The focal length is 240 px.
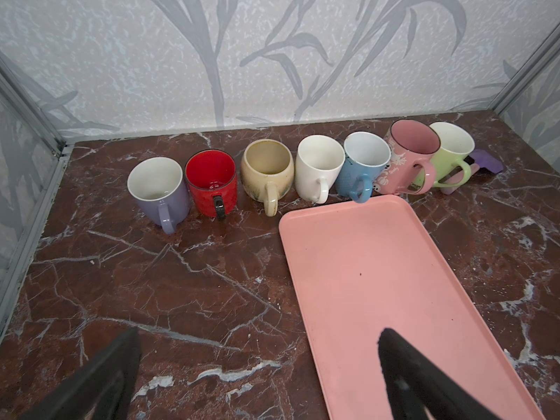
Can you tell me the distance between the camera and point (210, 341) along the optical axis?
335 mm

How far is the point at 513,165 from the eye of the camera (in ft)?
1.985

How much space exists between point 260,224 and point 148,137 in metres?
0.344

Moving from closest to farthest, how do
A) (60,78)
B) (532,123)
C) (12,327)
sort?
(12,327) < (60,78) < (532,123)

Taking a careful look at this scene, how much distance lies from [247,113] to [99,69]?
12.53 inches

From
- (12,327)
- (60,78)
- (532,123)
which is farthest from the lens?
(532,123)

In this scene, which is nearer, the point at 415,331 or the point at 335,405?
the point at 335,405

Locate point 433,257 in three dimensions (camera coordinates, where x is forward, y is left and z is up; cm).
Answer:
(44.5, -27.2, -7.9)

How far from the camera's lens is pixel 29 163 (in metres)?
0.460

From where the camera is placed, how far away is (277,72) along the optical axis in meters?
0.536

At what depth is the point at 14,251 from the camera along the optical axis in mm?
409

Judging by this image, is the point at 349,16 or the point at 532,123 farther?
the point at 532,123

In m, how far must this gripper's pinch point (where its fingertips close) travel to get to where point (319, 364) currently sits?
0.291

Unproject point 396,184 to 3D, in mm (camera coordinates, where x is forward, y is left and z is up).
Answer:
(477, -223, 46)

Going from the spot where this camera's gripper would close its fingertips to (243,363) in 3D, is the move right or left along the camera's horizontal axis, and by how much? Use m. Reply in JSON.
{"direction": "left", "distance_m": 0.044}

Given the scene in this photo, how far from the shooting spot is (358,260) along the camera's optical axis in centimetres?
42.6

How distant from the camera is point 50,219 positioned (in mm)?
401

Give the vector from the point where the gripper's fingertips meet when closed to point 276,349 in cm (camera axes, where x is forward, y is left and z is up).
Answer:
(24.7, -0.2, -13.6)

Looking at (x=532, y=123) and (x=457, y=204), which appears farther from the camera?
(x=532, y=123)

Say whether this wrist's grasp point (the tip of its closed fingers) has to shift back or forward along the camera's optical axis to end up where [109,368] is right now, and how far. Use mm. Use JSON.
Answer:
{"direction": "back", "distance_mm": 22}

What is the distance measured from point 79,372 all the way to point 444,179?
650 millimetres

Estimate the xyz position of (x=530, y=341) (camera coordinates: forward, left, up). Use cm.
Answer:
(39.0, -37.9, -18.7)

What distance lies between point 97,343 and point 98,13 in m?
0.500

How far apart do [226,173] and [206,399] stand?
0.322 m

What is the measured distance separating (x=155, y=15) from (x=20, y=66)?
0.274 meters

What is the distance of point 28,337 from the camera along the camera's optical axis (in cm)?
30.6

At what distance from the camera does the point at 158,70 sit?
0.472 meters
